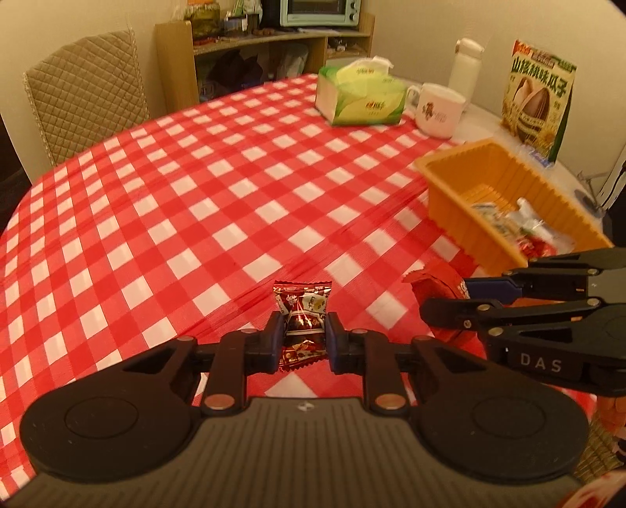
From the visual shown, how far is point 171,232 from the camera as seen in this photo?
0.29m

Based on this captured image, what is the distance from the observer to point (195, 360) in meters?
0.09

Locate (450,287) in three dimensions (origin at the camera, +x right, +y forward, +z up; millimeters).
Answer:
(93, 170, -26)

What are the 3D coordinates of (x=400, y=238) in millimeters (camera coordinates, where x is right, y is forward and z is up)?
(101, 300, 9)

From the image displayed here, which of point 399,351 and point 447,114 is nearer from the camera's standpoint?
point 399,351

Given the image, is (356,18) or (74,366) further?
(356,18)

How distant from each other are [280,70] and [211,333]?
1.34 metres

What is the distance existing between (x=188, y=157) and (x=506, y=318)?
41.1 centimetres

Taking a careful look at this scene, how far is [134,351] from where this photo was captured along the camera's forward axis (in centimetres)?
20.3

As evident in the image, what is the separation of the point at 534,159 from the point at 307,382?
576 millimetres

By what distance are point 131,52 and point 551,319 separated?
1.19m

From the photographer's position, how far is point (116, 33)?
0.63 meters

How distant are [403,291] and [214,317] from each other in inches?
6.69

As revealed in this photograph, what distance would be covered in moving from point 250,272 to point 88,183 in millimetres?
317

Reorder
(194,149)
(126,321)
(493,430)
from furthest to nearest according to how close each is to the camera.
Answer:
(194,149), (126,321), (493,430)

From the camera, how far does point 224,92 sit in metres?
1.13

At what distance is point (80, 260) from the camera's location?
0.26 m

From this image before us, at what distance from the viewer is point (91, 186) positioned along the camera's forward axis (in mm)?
344

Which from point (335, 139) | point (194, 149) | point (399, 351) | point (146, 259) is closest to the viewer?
point (399, 351)

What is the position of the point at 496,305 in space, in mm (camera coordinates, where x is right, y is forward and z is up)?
(102, 129, -31)

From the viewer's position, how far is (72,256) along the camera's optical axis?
0.856ft

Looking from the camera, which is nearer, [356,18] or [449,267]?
[449,267]

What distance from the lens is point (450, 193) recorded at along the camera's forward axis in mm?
256
